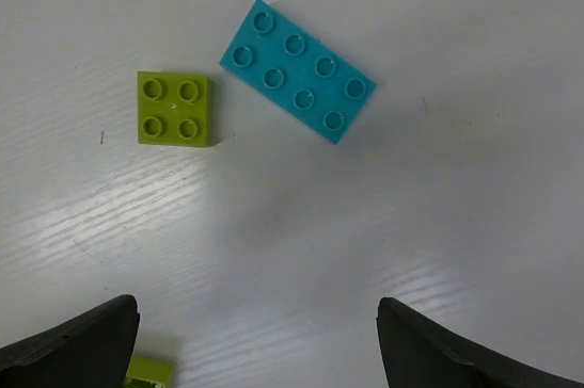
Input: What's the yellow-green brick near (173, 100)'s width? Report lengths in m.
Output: Roughly 0.033 m.
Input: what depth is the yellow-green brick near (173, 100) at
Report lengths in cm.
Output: Approximately 18.7 cm.
